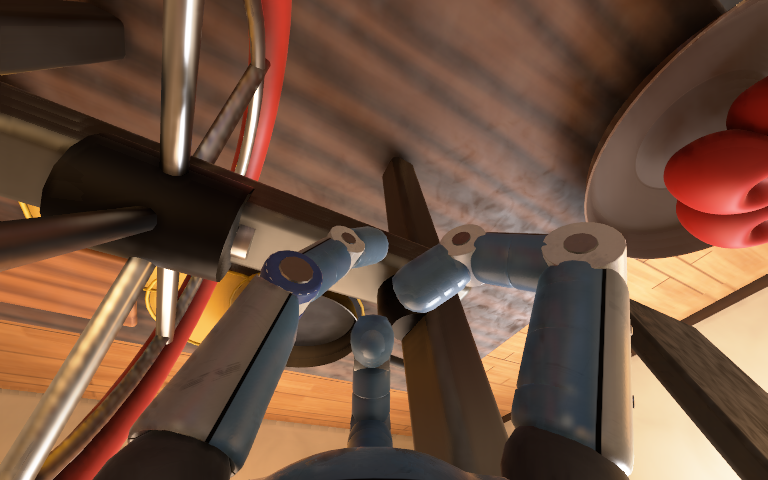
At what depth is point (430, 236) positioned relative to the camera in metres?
0.24

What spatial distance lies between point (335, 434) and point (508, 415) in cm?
190.6

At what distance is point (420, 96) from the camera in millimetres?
331

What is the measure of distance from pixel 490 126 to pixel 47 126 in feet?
1.27

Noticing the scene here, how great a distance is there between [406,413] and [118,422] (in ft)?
10.48

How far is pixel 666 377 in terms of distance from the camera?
0.54 meters

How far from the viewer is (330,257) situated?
0.10 m

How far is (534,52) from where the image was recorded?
1.015ft

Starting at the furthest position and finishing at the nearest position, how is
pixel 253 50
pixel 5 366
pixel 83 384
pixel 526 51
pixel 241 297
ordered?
pixel 5 366 > pixel 526 51 > pixel 253 50 > pixel 83 384 > pixel 241 297

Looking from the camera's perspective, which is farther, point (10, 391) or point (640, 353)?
point (10, 391)

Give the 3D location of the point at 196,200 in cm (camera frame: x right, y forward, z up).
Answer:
(-9.2, 13.2, 1.9)

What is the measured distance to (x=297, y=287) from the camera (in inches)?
3.03

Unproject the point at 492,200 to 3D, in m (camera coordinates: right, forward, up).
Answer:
(0.171, 0.428, 0.062)

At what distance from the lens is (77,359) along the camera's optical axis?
0.379 ft

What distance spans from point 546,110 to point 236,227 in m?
0.39

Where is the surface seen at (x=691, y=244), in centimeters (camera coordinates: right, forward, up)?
(49.9, 44.0, -0.7)

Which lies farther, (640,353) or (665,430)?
(665,430)

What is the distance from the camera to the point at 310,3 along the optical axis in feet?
0.90

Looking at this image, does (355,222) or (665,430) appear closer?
(355,222)

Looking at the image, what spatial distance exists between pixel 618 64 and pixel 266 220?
43.1cm

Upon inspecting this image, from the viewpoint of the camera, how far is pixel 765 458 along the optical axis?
41.9 cm

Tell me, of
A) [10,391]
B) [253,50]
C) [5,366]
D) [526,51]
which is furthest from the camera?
[10,391]
